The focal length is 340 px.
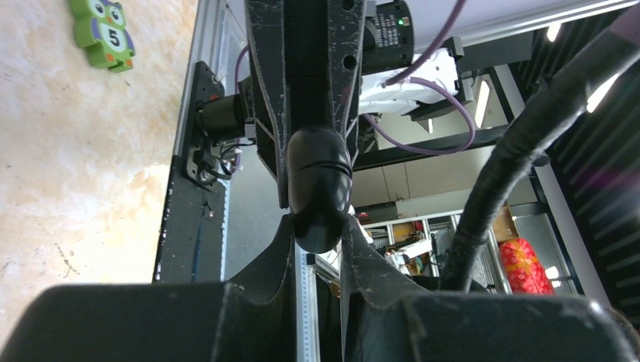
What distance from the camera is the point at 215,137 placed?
47.5 centimetres

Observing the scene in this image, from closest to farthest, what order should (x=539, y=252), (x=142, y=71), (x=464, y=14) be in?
(x=142, y=71)
(x=464, y=14)
(x=539, y=252)

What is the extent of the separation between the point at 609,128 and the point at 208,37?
3831 millimetres

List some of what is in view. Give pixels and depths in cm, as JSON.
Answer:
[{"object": "case", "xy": [320, 180], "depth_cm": 11.6}, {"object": "green owl tile", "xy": [104, 33], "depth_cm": 31.9}]

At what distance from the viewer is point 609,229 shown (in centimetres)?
323.2

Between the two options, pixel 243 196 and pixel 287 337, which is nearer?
pixel 287 337

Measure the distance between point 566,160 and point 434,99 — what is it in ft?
13.602

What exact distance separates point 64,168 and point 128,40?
0.156m

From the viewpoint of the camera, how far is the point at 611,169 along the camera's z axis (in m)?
3.110

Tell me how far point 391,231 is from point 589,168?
211.3 cm

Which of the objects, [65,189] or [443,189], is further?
[443,189]

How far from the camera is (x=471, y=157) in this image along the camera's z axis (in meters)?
4.405

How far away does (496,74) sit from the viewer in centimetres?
431.9

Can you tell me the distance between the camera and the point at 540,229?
3.641 metres

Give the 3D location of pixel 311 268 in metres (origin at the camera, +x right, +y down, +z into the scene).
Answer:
(-0.022, 0.223, 0.860)

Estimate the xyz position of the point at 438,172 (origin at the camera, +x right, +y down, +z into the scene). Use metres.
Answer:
(1.583, -0.109, 4.467)

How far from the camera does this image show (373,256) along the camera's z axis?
0.319 feet

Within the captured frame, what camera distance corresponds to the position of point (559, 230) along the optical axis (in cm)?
356.1
